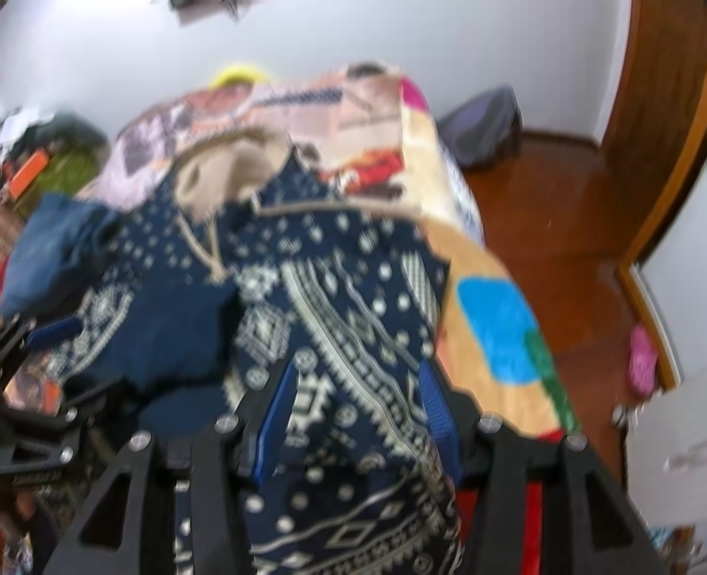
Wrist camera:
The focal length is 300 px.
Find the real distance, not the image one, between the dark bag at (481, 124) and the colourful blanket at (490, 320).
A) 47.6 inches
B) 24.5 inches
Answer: A) 47.6 inches
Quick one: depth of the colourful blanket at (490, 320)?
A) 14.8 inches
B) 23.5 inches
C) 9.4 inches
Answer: C) 9.4 inches
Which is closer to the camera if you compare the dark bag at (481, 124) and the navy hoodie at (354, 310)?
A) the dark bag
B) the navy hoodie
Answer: B) the navy hoodie
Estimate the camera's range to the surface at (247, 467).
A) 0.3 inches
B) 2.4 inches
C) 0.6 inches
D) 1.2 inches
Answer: B) 2.4 inches
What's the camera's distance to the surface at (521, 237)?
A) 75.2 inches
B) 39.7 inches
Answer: B) 39.7 inches
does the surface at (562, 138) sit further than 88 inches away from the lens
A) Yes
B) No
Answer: B) No
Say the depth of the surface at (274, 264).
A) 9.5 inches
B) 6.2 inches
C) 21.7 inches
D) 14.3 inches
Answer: A) 9.5 inches
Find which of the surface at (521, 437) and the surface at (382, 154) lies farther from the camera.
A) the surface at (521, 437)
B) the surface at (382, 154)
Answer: B) the surface at (382, 154)
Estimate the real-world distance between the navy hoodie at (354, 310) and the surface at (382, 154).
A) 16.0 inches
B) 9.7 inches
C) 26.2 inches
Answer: A) 16.0 inches
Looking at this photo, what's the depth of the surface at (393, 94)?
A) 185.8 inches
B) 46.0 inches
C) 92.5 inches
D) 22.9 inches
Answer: D) 22.9 inches
